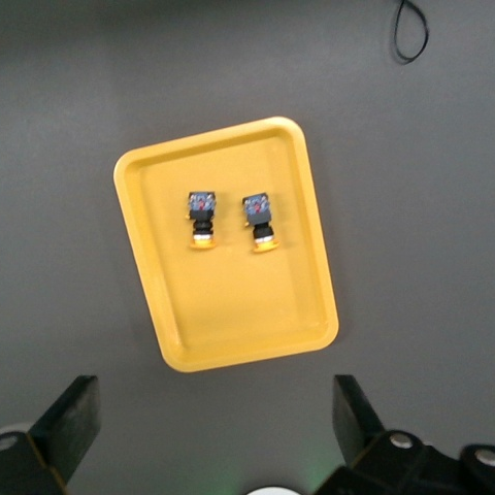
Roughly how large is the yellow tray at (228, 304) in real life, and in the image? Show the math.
Real size ≈ 33.5 cm
Opposite edges: (204, 133), (247, 361)
Size in the image = √((247 - 204)² + (361 - 133)²) = 232 px
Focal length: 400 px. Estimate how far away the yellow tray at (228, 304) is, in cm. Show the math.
Depth = focal length · real size / size in the image = 400 · 33.5 / 232 = 57.8 cm
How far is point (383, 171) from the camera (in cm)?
55.2
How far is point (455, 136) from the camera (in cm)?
53.6
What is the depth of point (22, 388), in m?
0.667
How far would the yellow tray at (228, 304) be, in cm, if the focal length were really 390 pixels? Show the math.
Depth = focal length · real size / size in the image = 390 · 33.5 / 232 = 56.3 cm
